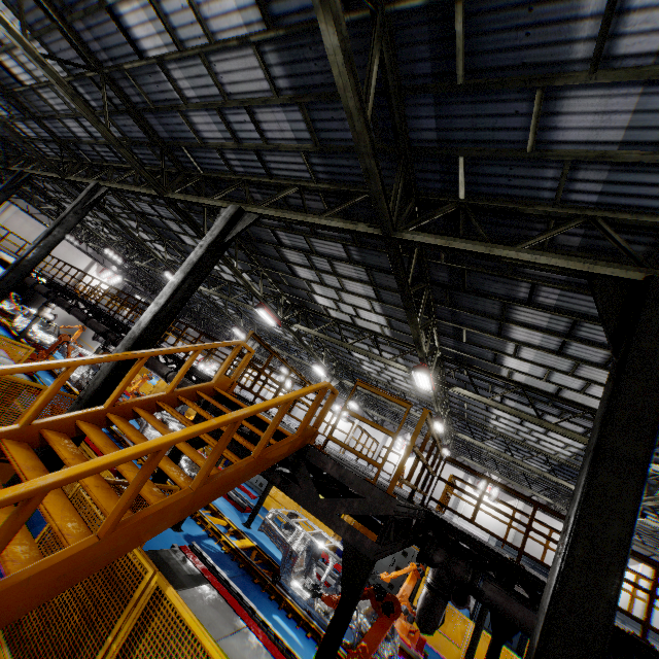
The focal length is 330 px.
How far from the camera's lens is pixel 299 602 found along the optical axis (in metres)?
8.84

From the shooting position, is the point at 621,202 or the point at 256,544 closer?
the point at 621,202

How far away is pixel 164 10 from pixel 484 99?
5.67 m

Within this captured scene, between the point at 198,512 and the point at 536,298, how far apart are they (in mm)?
11981

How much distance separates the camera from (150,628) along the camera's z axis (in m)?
3.47

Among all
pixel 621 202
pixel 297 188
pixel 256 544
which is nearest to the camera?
pixel 621 202

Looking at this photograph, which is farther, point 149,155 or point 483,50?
point 149,155

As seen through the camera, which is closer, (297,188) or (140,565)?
(140,565)

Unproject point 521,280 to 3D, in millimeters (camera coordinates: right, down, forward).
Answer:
(3984, -1015, 6836)

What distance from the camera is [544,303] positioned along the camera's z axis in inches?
283

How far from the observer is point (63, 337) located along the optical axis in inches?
617

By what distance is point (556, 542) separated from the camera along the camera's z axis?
6.74m

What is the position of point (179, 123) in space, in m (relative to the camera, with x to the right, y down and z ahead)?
(-3.78, -5.20, 8.30)

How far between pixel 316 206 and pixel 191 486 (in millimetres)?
6912

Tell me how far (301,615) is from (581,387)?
32.8 ft

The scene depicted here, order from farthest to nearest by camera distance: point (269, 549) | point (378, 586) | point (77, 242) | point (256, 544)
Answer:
point (77, 242) → point (269, 549) → point (256, 544) → point (378, 586)

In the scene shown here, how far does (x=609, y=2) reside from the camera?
3.09 meters

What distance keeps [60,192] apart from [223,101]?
2162 centimetres

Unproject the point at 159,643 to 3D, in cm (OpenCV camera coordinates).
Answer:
(-174, 321, 337)

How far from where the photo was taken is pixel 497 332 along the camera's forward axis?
30.0 feet

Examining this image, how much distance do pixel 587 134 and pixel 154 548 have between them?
1182 centimetres

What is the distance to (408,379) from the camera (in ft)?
57.3

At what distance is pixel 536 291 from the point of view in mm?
7000
